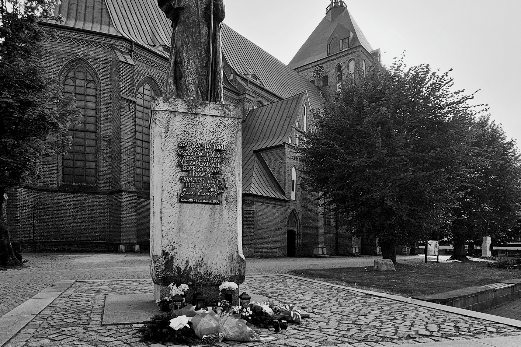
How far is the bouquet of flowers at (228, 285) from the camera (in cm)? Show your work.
Endpoints: (218, 286), (238, 286)
Physical span ≈ 26.5 cm
Span in pixels = 238 − 218 = 20 px
Focal length ≈ 460 px
Distance from the camera = focal length × physical span ÷ span in pixels = 460 × 26.5 ÷ 20 = 609.5 cm
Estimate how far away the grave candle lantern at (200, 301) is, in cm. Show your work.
Endpoints: (199, 292), (199, 309)
Physical span ≈ 22.8 cm
Span in pixels = 309 − 292 = 17 px
Distance from the camera = focal length × physical span ÷ span in pixels = 460 × 22.8 ÷ 17 = 616.9 cm
